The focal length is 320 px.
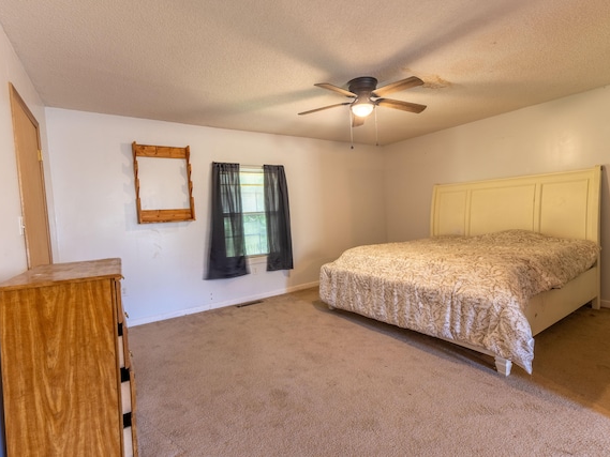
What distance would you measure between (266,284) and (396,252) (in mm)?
1992

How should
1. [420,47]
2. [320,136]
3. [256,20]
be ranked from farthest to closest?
[320,136]
[420,47]
[256,20]

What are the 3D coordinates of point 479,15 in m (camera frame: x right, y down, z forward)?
(1.06, -1.29, 1.91)

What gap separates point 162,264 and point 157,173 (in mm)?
1050

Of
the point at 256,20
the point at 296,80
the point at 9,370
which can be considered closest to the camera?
the point at 9,370

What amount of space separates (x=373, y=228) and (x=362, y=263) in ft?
7.88

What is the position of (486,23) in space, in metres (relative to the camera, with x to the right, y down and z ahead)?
(1.15, -1.30, 1.99)

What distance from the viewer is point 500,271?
2304mm

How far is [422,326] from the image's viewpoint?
2652mm

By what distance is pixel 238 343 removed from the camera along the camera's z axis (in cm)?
297

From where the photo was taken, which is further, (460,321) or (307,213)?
(307,213)

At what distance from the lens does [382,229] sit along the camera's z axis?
18.9 ft

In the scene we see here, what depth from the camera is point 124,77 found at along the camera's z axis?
2.59m

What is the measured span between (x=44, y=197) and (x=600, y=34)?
4.40m

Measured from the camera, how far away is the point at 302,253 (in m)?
4.82

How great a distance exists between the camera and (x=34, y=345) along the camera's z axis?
1230mm

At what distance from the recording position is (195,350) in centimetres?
285

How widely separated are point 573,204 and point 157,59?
4218mm

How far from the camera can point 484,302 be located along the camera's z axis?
7.33 feet

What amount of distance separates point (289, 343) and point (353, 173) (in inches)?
129

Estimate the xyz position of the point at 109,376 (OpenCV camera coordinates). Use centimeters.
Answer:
(-79, 60, 131)

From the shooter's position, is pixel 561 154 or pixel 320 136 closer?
pixel 561 154
